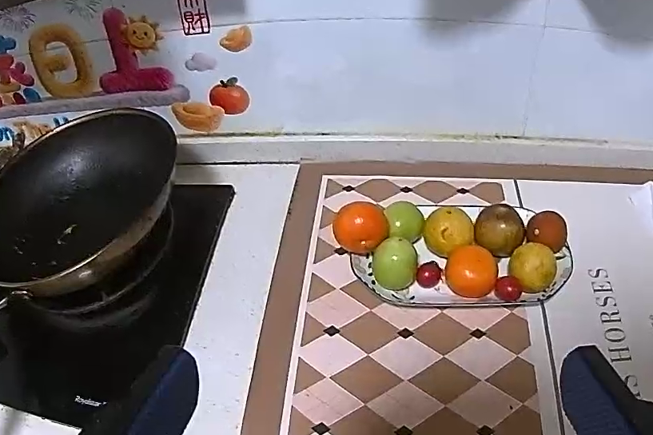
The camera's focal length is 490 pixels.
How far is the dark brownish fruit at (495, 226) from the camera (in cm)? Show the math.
Real size ~ 6.1 cm
Edge pixels: (478, 215), (520, 243)
Size in the image = sqrt((520 - 478)**2 + (243 - 215)**2) = 50 px
Depth = focal length * real size / size in the image = 490 * 6.1 / 50 = 59.8 cm
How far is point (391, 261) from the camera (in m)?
0.54
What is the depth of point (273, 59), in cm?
63.9
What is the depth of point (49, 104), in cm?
68.0
